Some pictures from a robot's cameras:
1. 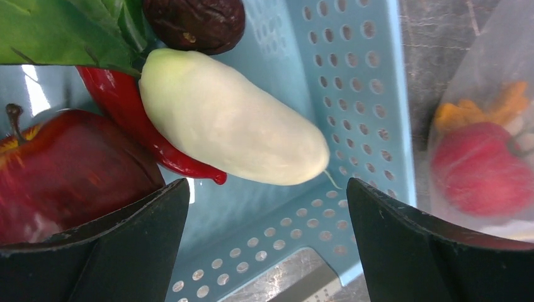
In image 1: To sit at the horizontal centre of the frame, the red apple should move left.
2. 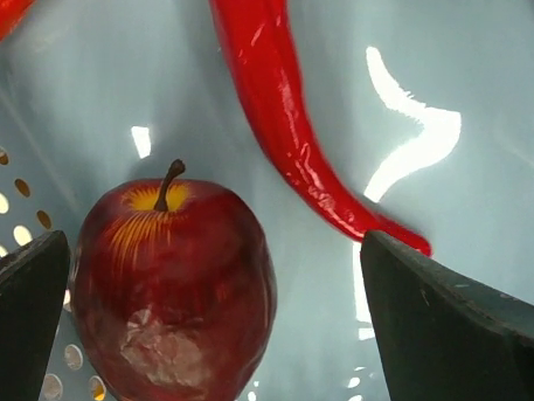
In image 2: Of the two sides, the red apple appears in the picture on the left.
